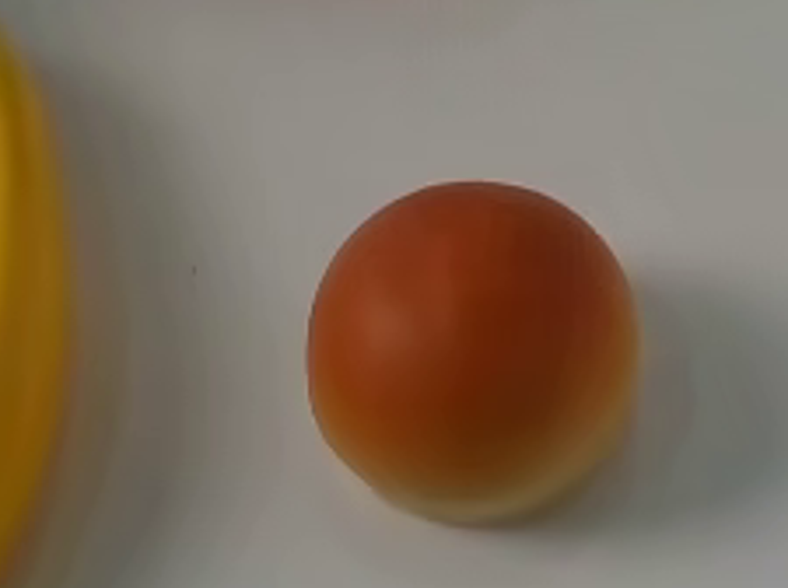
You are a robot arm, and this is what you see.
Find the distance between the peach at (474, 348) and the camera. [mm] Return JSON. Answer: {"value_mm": 396}
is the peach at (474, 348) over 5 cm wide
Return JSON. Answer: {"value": true}
